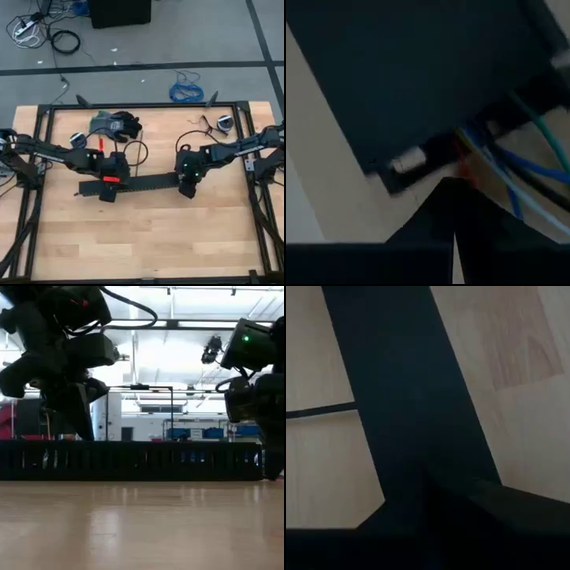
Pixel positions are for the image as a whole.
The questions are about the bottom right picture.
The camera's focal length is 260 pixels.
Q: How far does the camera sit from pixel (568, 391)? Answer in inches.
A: 6.4 inches
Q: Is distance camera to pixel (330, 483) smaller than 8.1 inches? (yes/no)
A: yes
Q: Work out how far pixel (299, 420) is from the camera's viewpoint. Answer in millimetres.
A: 162 millimetres
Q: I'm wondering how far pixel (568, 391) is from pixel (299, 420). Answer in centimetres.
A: 17.0 centimetres
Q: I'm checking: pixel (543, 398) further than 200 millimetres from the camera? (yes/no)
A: no
